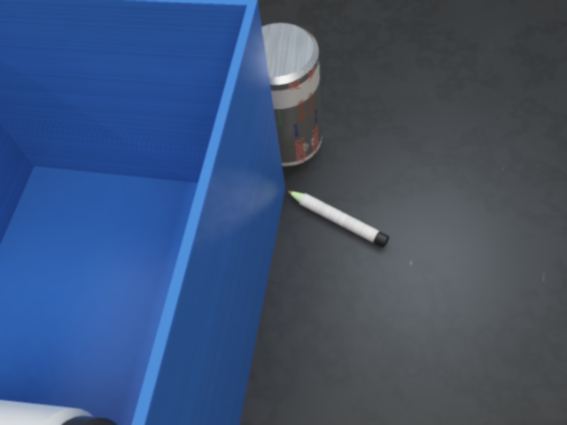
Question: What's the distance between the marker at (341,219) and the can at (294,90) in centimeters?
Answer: ~12.1 cm

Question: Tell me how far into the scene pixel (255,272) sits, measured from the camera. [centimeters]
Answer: Around 44.7 cm.

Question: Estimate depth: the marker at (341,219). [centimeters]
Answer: About 51.7 cm from the camera.

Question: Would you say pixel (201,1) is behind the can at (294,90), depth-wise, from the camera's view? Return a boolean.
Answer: False

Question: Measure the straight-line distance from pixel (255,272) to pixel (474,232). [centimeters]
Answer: Roughly 19.7 cm.

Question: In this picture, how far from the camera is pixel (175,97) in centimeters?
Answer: Its depth is about 44.7 cm.

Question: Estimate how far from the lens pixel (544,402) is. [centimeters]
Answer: Somewhere near 44.2 cm.

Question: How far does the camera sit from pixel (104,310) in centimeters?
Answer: Close to 50.1 cm.

